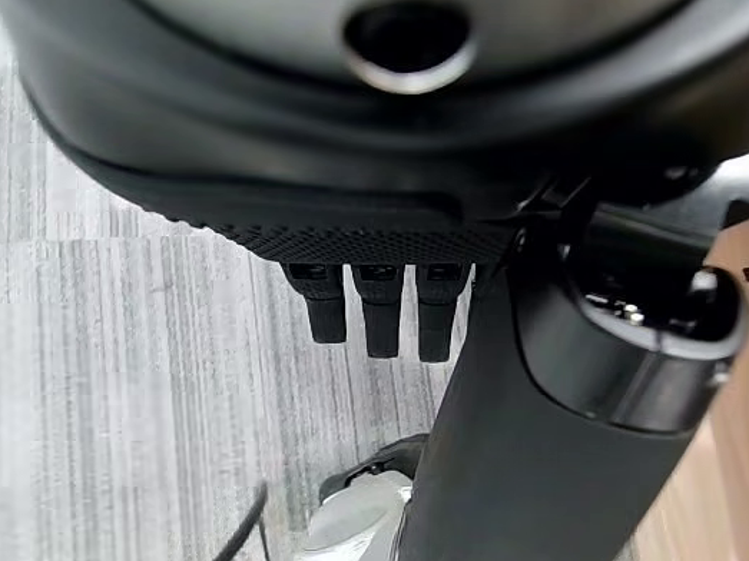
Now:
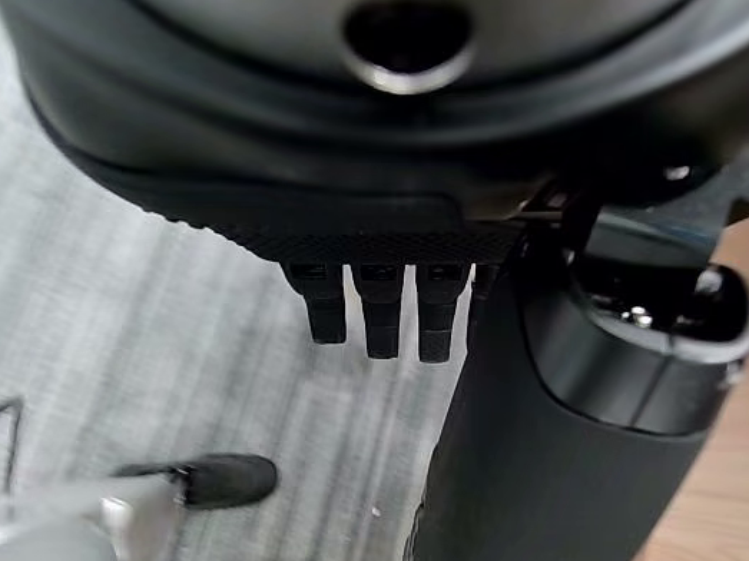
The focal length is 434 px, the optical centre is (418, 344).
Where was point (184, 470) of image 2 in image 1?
[373, 467]
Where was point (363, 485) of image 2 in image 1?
hidden
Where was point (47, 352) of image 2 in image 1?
[228, 415]
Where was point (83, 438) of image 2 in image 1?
[285, 471]
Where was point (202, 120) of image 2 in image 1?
on the gripper
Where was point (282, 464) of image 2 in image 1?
hidden
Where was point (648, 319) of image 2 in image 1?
on the gripper
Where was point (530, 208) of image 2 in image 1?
on the gripper
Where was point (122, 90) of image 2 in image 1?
on the gripper
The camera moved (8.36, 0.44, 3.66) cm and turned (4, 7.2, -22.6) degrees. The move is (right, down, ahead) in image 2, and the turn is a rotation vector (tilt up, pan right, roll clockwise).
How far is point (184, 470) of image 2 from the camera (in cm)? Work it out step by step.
Match in image 1: (373, 467)
Lens distortion: small
Corrected for the turn = (373, 467) rotated by (-4, -7.2, 22.6) degrees = (264, 464)
Parallax in x = 264 − 184 = 80 px
Pixels from centre = 264 − 418 = -154 px
Depth = (focal length × move right − pixels from centre × move ahead) ÷ parallax = (434 × 8.36 − (-154) × 3.66) ÷ 80 = (3628.24 − (-563.64)) ÷ 80 = 4191.88 ÷ 80 = 52.4 cm
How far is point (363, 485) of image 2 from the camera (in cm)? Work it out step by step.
Match in image 1: hidden, so can't triangulate
Depth by eye ≈ 63.6 cm
